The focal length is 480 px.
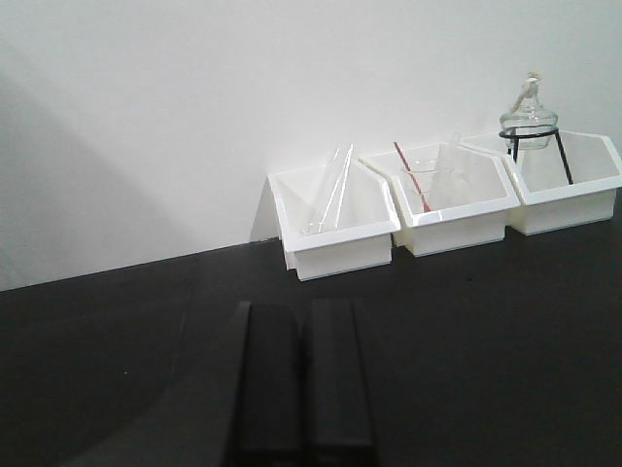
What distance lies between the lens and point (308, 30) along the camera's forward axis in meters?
0.77

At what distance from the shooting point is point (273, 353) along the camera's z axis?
0.307 ft

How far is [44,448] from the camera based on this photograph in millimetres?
418

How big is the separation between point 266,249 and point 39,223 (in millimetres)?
376

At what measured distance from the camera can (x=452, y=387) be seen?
40.7 centimetres

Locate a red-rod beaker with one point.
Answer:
(417, 186)

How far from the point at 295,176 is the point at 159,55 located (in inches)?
11.37

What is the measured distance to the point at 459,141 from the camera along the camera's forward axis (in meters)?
0.83

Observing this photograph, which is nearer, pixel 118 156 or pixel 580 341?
pixel 580 341

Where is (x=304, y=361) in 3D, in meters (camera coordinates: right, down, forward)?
(0.001, 0.029, 0.092)

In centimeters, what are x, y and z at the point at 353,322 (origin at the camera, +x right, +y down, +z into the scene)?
(1.2, 2.4, 10.3)

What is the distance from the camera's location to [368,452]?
69 mm

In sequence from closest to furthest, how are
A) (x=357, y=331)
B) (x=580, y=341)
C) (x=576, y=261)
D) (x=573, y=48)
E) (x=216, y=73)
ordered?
(x=357, y=331), (x=580, y=341), (x=576, y=261), (x=216, y=73), (x=573, y=48)

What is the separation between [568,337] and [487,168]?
300 mm

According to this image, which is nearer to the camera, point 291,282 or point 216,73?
point 291,282

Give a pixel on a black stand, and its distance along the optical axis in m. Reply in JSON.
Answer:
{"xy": [564, 157], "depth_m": 0.727}

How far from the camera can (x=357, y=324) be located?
0.10 m

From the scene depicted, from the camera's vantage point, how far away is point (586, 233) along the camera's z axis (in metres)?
0.65

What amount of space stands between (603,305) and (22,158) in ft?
2.67
